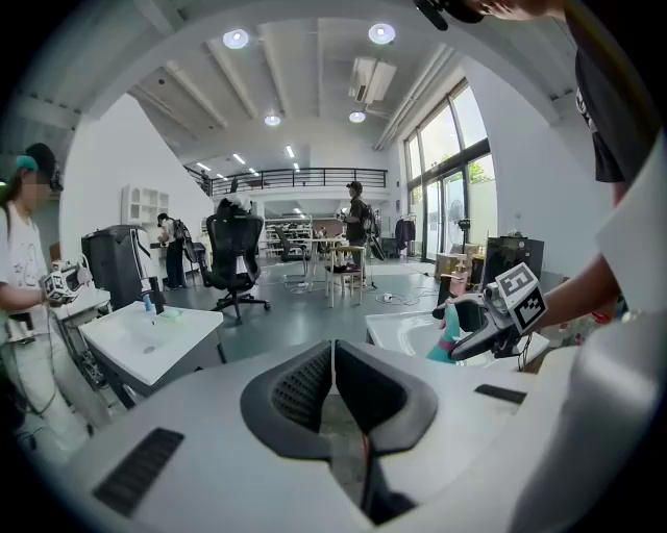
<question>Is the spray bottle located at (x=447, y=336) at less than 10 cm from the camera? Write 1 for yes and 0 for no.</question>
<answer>0</answer>
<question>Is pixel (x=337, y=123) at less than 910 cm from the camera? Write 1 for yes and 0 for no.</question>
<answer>1</answer>
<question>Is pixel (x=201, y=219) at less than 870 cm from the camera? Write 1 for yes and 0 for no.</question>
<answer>1</answer>
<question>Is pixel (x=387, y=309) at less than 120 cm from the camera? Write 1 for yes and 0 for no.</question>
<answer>0</answer>
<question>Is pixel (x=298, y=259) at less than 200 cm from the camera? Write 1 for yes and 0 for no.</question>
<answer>0</answer>
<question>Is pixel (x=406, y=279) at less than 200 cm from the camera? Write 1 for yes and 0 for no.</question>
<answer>0</answer>
